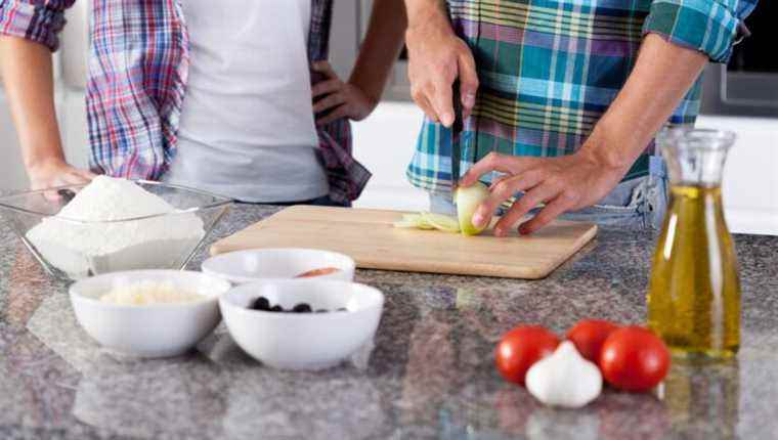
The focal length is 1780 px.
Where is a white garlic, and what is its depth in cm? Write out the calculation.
Location: (564, 379)
Endpoints: (526, 377), (601, 380)
Apparent size = √((601 - 526)² + (380 - 377)²) = 75 px
Actual size ≈ 6.0 cm
Distance from the camera = focal length × actual size / apparent size = 1780 × 6.0 / 75 = 142.4 cm
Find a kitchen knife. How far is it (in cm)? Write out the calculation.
Location: (456, 137)
Endpoints: (455, 204), (458, 79)
Apparent size = √((458 - 455)² + (204 - 79)²) = 125 px
Actual size ≈ 15.8 cm
Distance from the camera = focal length × actual size / apparent size = 1780 × 15.8 / 125 = 225.0 cm
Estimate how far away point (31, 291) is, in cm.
182.7
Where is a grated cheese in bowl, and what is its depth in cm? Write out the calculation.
Location: (148, 294)
Endpoints: (100, 297), (205, 297)
Apparent size = 205 - 100 = 105 px
Actual size ≈ 9.2 cm
Distance from the camera = focal length × actual size / apparent size = 1780 × 9.2 / 105 = 156.0 cm
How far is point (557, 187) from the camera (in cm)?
204.7
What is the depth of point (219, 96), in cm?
247.3
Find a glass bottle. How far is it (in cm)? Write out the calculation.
Location: (695, 253)
Endpoints: (693, 130), (699, 359)
Apparent size = √((699 - 693)² + (359 - 130)²) = 229 px
Actual size ≈ 20.0 cm
Distance from the camera = focal length × actual size / apparent size = 1780 × 20.0 / 229 = 155.5 cm
